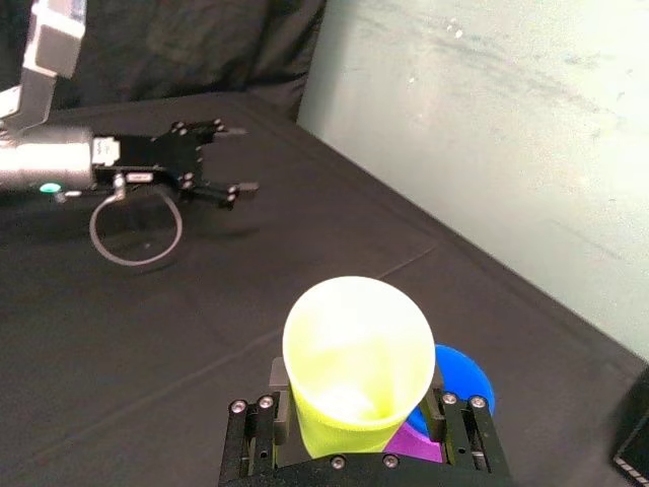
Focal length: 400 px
1. Tell me the distance from the camera to the blue cup at [461, 376]. Answer in inches. Digits only.
10.7
2. Which is farther out, pixel [424, 258] or pixel [519, 150]?
pixel [519, 150]
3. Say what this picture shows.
A gripper holds a bright yellow cup above a dark cloth-covered surface, with blue and purple objects behind the cup and another robot arm nearby.
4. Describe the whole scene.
A black gripper at the bottom of the view holds a yellow cup, with a blue round object and a purple object partly hidden behind it. A second robot arm with a black gripper and a looped cable reaches in from the left. The surface is covered in dark cloth, and a pale grey panel stands on the right.
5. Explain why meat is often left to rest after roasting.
Resting helps the meat keep its juices when it is cut.
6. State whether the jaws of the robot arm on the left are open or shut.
Open
